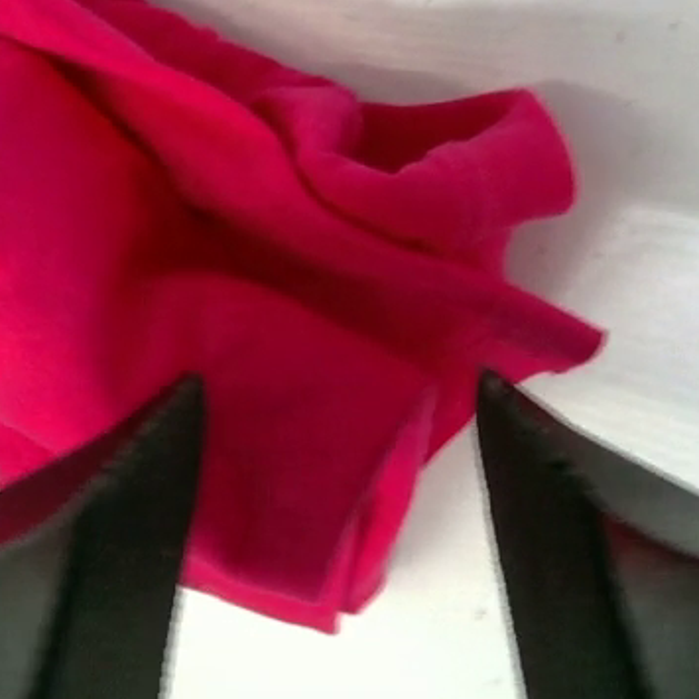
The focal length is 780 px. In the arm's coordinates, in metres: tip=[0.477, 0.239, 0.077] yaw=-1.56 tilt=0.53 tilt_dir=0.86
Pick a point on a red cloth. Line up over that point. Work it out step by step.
Red cloth: pixel (125, 201)
Spot straight below the gripper: (352, 349)
Offset right in the picture ≈ -0.052 m
Offset up in the picture ≈ 0.023 m
Picture right, in the arm's axes = (cos(yaw), sin(yaw)) = (cos(-1.56), sin(-1.56)) = (0.011, -1.000)
Picture up, in the arm's axes = (-sin(yaw), cos(yaw)) = (1.000, 0.011)
Move = offset right × picture right + offset up × picture up = -0.052 × (0.011, -1.000) + 0.023 × (1.000, 0.011) = (0.022, 0.052) m
Goal = tip + move = (0.477, 0.239) + (0.022, 0.052) = (0.499, 0.291) m
Distance to move = √(0.022² + 0.052²) = 0.056 m
Lined up before the move (within 0.02 m)? 0.056 ≥ 0.02, so no
